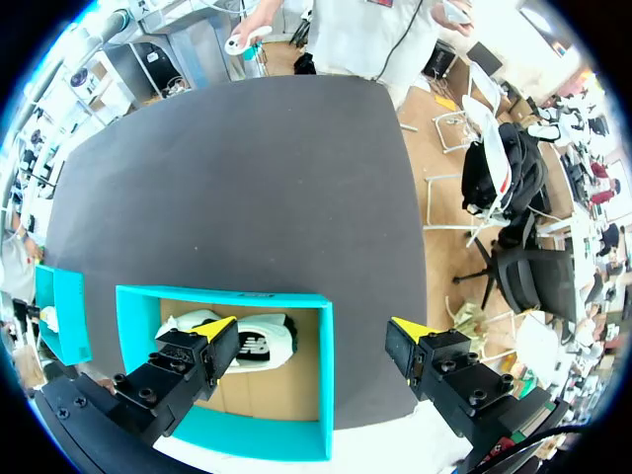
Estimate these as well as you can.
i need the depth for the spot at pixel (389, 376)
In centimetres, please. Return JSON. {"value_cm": 36.4}
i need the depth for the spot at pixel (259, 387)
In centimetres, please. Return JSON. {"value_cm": 34.2}
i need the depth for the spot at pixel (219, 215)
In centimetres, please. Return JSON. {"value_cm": 41.2}
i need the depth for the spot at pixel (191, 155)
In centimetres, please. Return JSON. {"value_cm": 43.8}
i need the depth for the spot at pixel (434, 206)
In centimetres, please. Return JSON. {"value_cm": 127.9}
